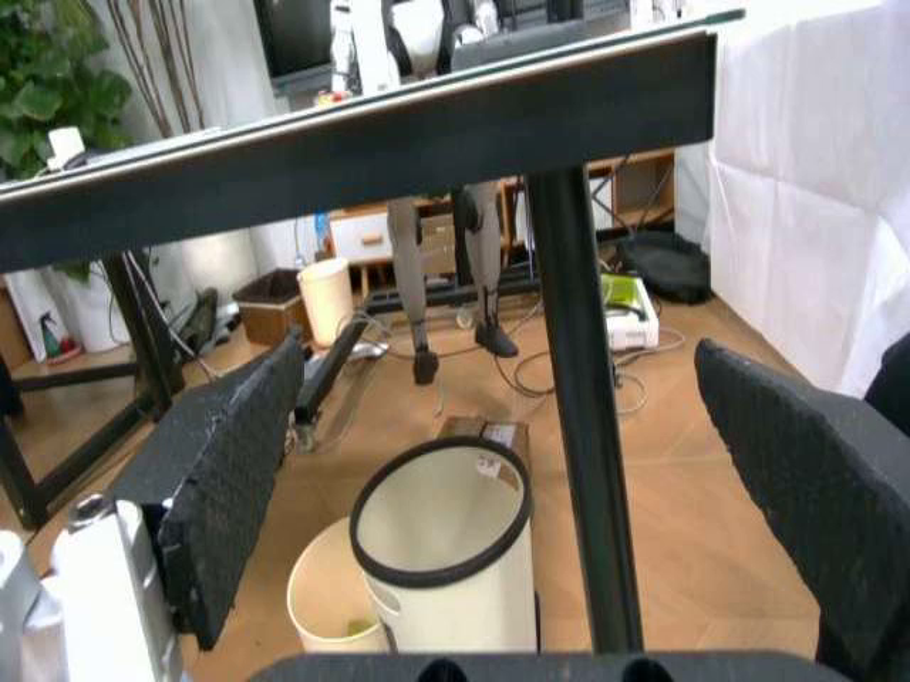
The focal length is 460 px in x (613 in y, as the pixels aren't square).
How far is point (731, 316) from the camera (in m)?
1.72
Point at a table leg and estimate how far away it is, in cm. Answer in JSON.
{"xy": [558, 192], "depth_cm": 32.5}
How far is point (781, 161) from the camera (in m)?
1.27
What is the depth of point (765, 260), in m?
1.38
